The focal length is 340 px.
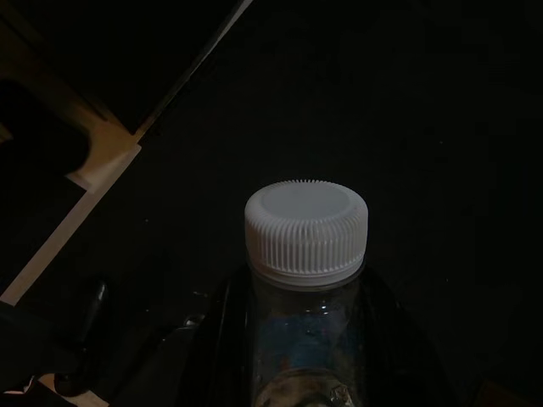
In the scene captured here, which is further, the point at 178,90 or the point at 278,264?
the point at 178,90

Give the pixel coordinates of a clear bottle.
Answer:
(305,340)

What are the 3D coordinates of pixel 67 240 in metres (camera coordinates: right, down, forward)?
(-0.328, 0.067, 0.545)

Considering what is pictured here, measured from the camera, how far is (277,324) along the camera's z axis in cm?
7.6

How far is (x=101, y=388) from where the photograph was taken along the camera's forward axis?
0.500 meters

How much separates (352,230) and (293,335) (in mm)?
27

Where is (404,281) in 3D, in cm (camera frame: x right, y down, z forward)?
(20.2, 12.7, 51.8)

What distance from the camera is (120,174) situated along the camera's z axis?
571mm

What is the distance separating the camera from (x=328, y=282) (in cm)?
7.1

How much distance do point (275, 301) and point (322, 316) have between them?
1.1cm

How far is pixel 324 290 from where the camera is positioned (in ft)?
0.238

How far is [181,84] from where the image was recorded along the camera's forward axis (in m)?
0.596

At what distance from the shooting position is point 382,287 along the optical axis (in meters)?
0.079

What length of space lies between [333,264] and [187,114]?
1.841ft

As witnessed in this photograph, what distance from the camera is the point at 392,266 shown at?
522 millimetres

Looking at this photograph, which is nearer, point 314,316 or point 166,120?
point 314,316

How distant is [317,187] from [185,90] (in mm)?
570

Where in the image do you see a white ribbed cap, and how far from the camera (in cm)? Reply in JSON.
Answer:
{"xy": [305, 230], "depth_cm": 6.7}
